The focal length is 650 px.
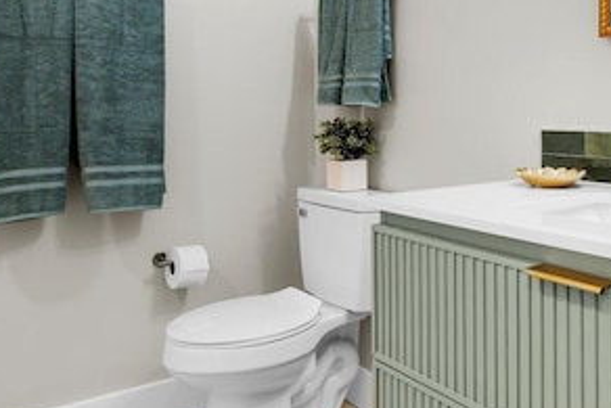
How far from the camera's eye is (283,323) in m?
1.88

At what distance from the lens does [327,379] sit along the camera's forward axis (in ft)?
7.19

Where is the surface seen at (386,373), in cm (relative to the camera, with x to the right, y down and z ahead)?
(17, 33, 137)

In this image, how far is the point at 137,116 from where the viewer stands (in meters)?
2.03

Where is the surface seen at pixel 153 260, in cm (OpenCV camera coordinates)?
(-50, 17, 224)

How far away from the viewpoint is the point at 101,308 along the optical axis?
2.19m

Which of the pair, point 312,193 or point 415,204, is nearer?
point 415,204

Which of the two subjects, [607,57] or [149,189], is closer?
[607,57]

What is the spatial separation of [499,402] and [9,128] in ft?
4.78

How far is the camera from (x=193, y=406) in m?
2.38

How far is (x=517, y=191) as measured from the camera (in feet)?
4.72

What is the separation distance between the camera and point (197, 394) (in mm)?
2371

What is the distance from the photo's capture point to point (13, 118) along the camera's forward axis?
73.0 inches

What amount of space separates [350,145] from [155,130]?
24.6 inches

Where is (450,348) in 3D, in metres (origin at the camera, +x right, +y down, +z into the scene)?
(0.26, 0.25, 1.19)

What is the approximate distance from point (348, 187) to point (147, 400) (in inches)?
37.9

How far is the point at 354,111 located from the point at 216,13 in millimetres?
597

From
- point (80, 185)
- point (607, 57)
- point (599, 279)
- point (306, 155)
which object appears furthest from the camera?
point (306, 155)

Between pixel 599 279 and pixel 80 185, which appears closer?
pixel 599 279

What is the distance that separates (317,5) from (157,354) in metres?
1.37

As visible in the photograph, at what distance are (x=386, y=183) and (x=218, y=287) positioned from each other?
2.33 ft

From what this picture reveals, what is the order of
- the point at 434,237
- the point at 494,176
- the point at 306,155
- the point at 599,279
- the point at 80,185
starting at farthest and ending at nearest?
the point at 306,155 → the point at 80,185 → the point at 494,176 → the point at 434,237 → the point at 599,279

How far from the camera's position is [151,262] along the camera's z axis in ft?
7.36
